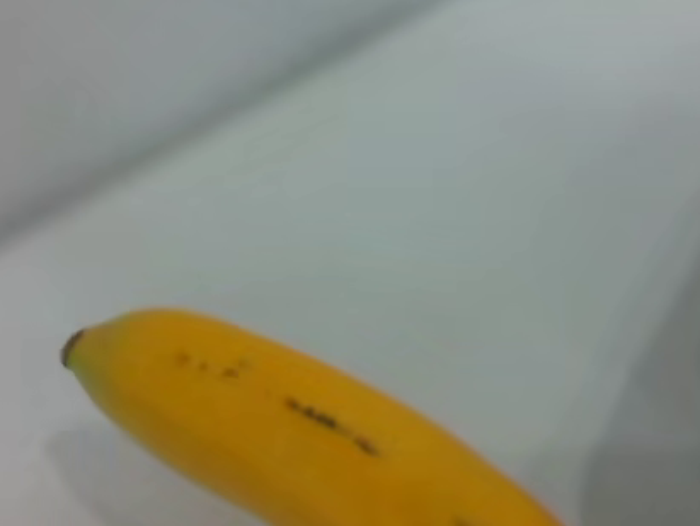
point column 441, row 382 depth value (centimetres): 33.4
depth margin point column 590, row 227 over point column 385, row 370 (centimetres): 5.5
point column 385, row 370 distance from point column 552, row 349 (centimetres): 5.6
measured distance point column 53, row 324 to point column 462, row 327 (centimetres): 14.2
